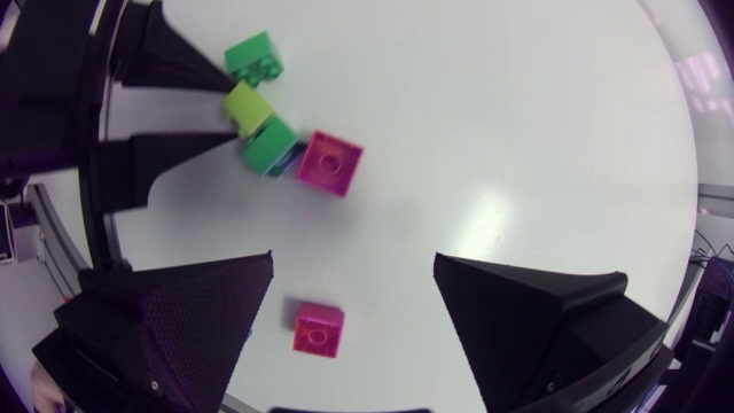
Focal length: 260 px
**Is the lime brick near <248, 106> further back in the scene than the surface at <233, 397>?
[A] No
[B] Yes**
[A]

